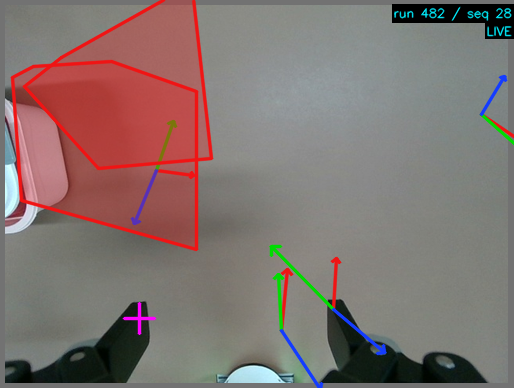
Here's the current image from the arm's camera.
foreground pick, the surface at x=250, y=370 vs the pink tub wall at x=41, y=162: pink tub wall at x=41, y=162
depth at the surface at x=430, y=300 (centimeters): 68
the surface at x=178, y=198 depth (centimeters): 64
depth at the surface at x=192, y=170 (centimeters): 63
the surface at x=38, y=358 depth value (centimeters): 73
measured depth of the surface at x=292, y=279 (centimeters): 67
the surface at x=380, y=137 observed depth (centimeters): 60
